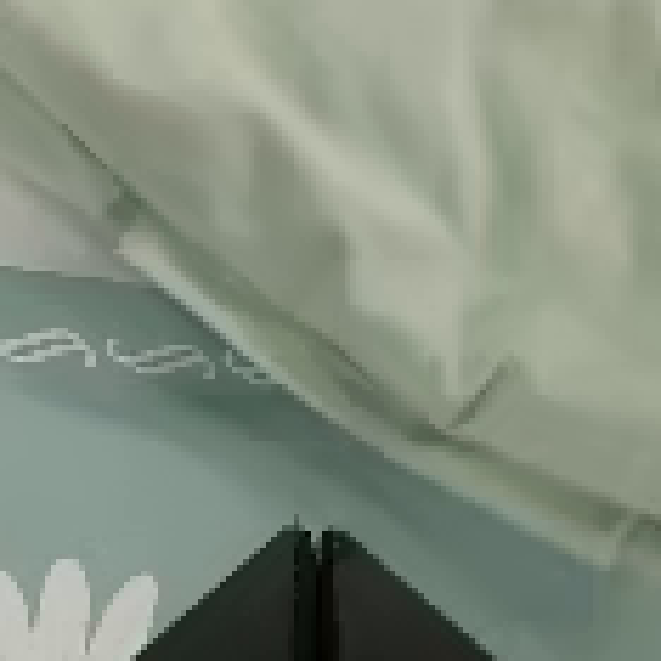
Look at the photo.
Please report the distance between the lens and the spot at pixel x=477, y=358. Measure in centimetres. Number only.
40.2
Please determine how far apart the spot at pixel x=635, y=556 and the spot at pixel x=330, y=296 are. Measure in centimetres. Number only.
14.2
How far is the spot at pixel x=635, y=556 from where the picture was taken? Measure in centimetres. Number only.
43.9
how far away is the spot at pixel x=313, y=211 from the camera in this shot
Measure in centimetres. Number only.
37.7
How far back from the lens is the spot at pixel x=370, y=392? Measure in centimetres. Number only.
39.0
Tell me the distance from the viewpoint to the spot at pixel x=375, y=274. Measure in centimetres. Number only.
38.6
How far from the spot at pixel x=375, y=274 is the spot at pixel x=370, y=392? Measure in centimetres. Number only.
3.4
